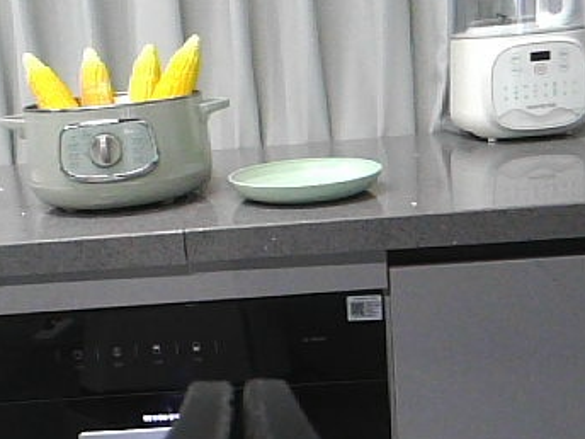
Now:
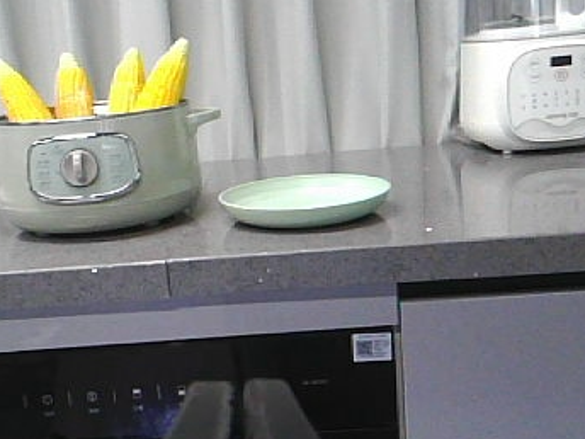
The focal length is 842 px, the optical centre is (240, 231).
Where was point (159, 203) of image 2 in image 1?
[174, 182]
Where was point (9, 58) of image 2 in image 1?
[36, 53]
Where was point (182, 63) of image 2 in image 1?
[195, 58]
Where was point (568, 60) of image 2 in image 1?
[547, 55]
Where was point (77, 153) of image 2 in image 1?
[103, 137]
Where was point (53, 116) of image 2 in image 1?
[79, 105]
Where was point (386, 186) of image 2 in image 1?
[379, 167]
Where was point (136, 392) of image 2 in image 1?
[156, 348]
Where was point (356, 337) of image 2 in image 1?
[350, 299]
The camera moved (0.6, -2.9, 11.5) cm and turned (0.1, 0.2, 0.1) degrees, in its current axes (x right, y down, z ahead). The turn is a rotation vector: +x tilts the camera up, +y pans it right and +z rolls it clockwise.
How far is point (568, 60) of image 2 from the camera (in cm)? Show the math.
Same point in image 1: (547, 55)
Lens distortion: small
Without the rotation = (547, 55) rotated by (-0.1, -0.2, -0.1) degrees = (543, 56)
Shift in x = 543 − 568 = -25 px
Pixels from centre = 543 − 240 = 303 px
Depth = (focal length × move right − pixels from centre × move ahead) ÷ shift = (842 × 0.6 − 303 × 11.5) ÷ (-25) = (505.2 − 3484.5) ÷ (-25) = -2979.3 ÷ (-25) = 119.2 cm
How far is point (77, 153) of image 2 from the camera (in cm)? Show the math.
Same point in image 1: (103, 137)
Lens distortion: small
Without the rotation = (103, 137) rotated by (-0.1, -0.2, -0.1) degrees = (100, 139)
Shift in x = 100 − 77 = 23 px
Pixels from centre = 100 − 240 = -140 px
Depth = (focal length × move right − pixels from centre × move ahead) ÷ shift = (842 × 0.6 − (-140) × 11.5) ÷ 23 = (505.2 − (-1610)) ÷ 23 = 2115.2 ÷ 23 = 92.0 cm
